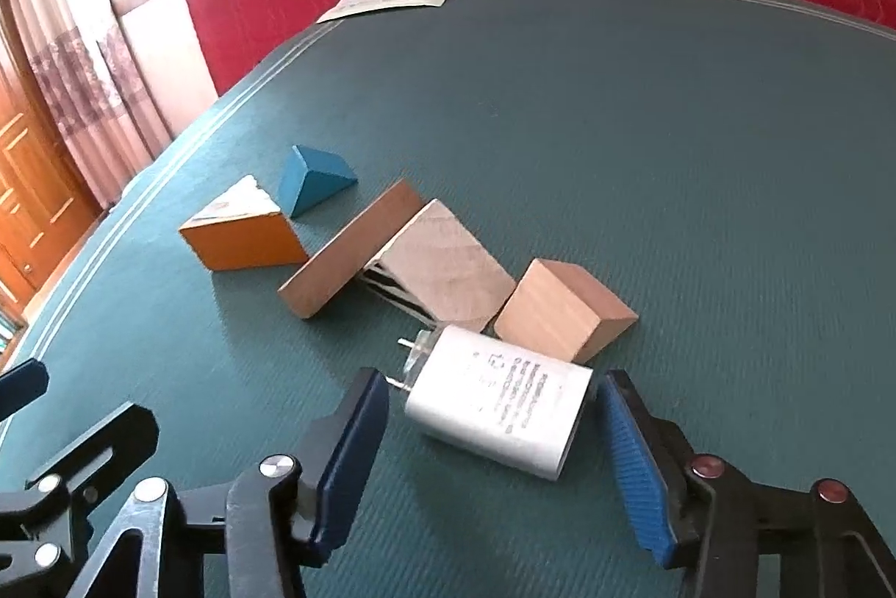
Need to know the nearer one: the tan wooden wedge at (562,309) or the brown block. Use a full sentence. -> Of the two, the tan wooden wedge at (562,309) and the brown block, the one nearest the camera is the tan wooden wedge.
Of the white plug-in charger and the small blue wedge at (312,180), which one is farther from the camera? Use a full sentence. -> As for the small blue wedge at (312,180) and the white plug-in charger, the farther away is the small blue wedge.
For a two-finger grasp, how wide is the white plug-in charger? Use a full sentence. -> A grasp on the white plug-in charger requires a jaw opening of about 3.0 centimeters.
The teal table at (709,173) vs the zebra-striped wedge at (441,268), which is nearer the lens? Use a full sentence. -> In the depth comparison of the teal table and the zebra-striped wedge at (441,268), the closer one is the zebra-striped wedge.
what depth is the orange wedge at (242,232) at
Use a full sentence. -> In camera coordinates, the orange wedge at (242,232) has a depth of 16.5 centimeters.
